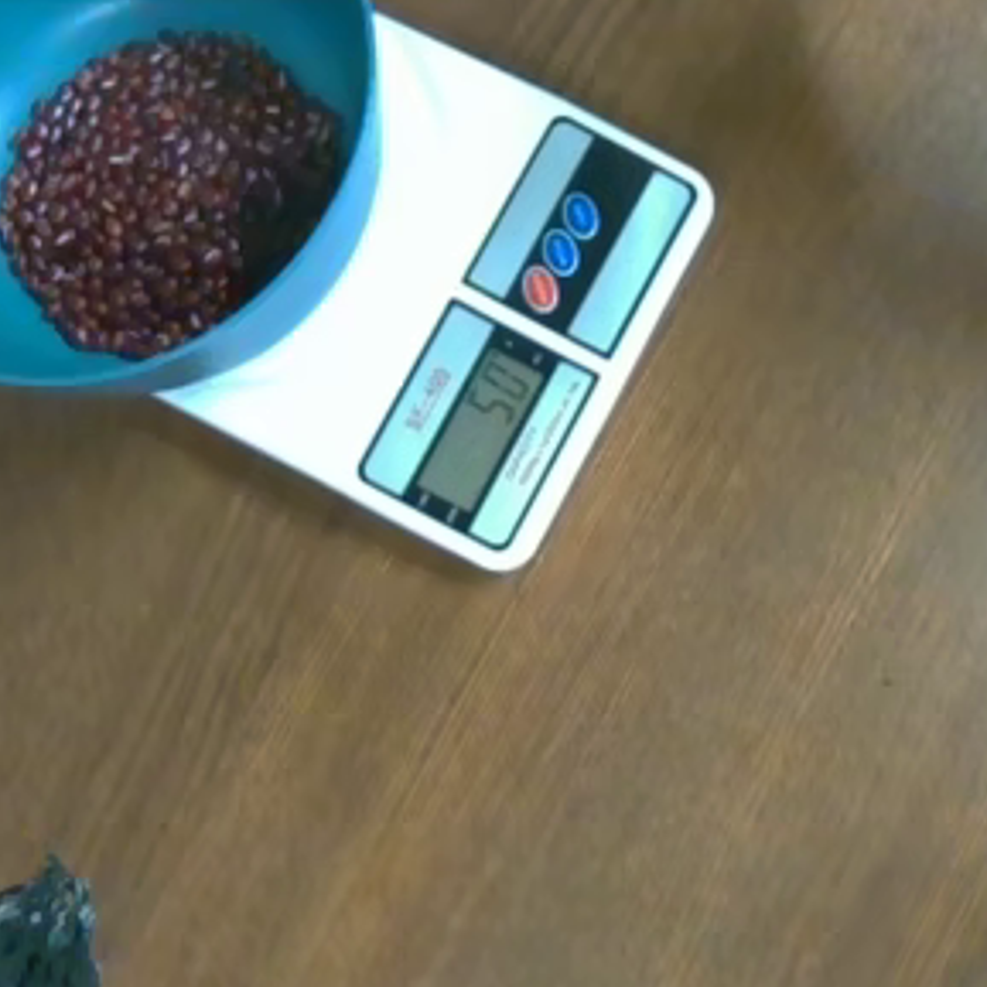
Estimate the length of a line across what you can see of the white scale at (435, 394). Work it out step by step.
True span ≈ 15.3 cm
Edge pixels: (339, 494), (550, 96)
Span in the image = sqrt((550 - 339)^2 + (494 - 96)^2) = 450 px
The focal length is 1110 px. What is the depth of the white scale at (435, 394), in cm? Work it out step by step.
Depth = focal length * true span / span in the image = 1110 * 15.3 / 450 = 37.7 cm
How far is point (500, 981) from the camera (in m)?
0.36
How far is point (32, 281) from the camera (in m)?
0.35
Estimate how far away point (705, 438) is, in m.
0.38
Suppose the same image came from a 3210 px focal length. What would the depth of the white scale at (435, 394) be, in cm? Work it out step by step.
Depth = focal length * true span / span in the image = 3210 * 15.3 / 450 = 109.1 cm
